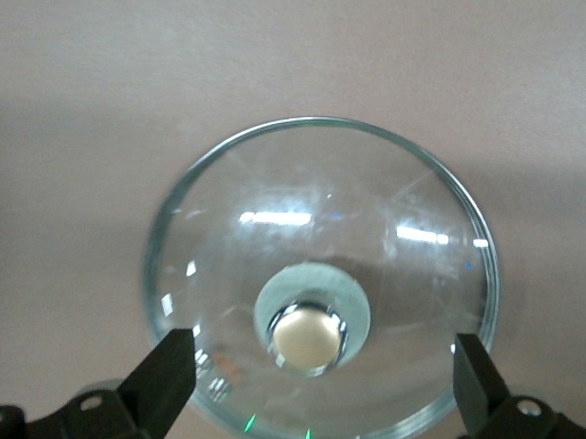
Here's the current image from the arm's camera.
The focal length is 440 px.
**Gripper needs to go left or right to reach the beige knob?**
left

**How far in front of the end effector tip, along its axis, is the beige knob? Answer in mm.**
79 mm

